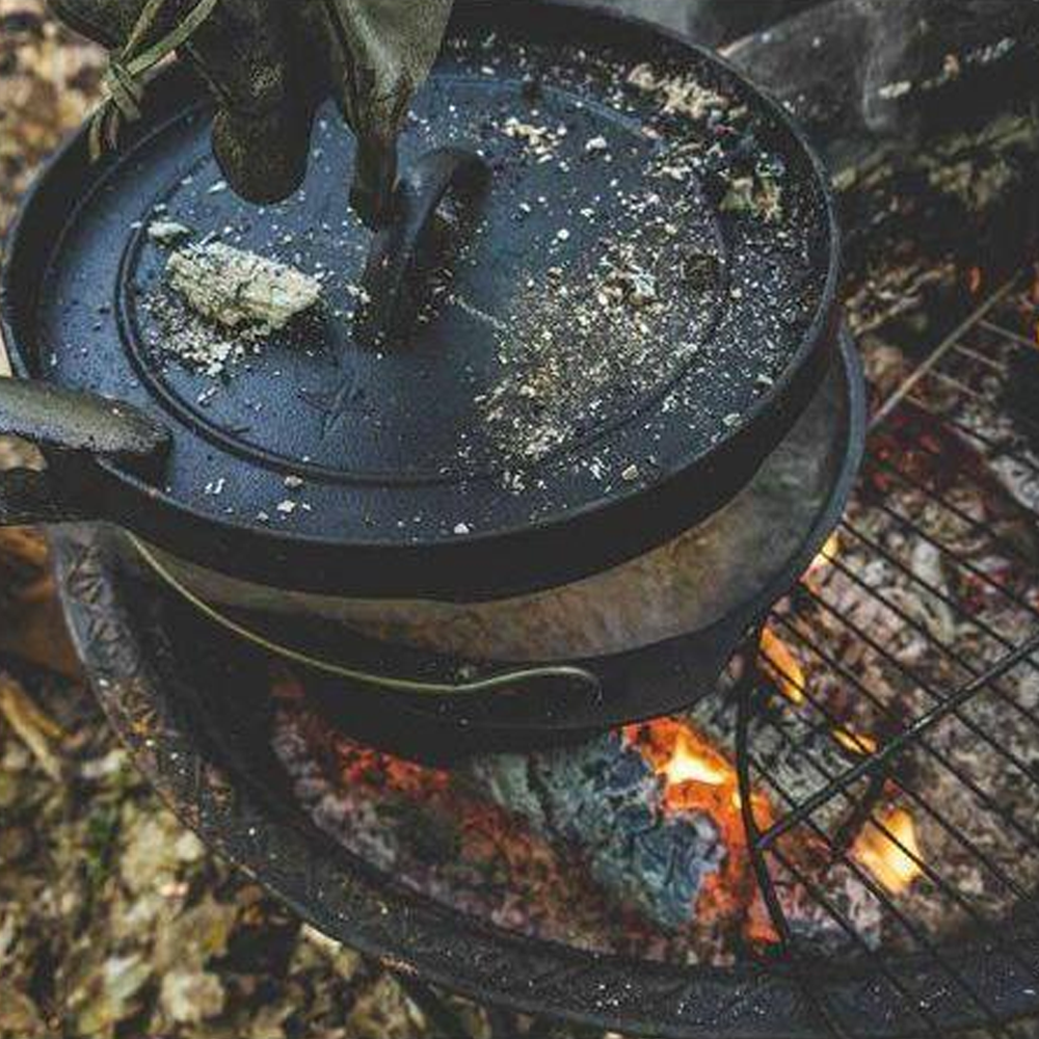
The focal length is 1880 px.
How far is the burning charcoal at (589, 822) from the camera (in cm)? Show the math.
Edges: (485, 756), (691, 922)
Real size ≈ 11.6 cm
Size in pixels = √((691 - 485)² + (922 - 756)²) = 265 px
Depth = focal length · real size / size in pixels = 1880 · 11.6 / 265 = 82.3 cm
